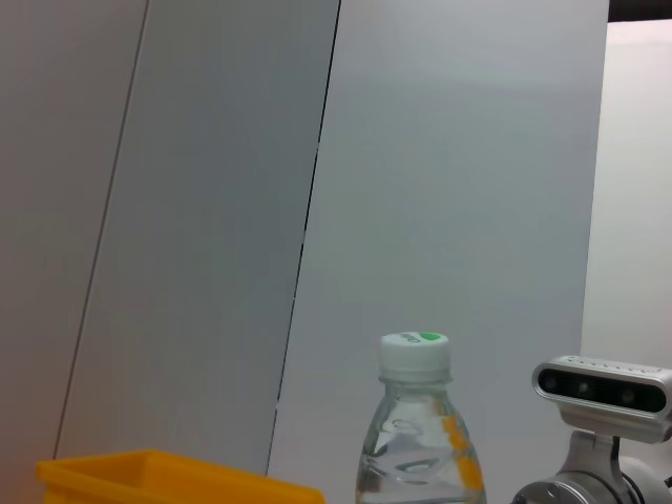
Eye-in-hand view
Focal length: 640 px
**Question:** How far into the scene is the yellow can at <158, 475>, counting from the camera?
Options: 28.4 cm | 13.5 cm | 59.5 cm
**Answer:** 59.5 cm

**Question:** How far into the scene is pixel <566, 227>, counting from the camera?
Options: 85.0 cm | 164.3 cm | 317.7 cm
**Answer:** 85.0 cm

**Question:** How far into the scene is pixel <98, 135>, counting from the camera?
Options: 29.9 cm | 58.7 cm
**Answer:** 58.7 cm

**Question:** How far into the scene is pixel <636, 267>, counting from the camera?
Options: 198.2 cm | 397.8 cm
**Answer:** 198.2 cm

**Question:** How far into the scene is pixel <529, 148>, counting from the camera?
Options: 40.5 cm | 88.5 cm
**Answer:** 88.5 cm

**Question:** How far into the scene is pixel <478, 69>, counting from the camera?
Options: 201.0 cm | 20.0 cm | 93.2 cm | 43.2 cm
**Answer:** 93.2 cm

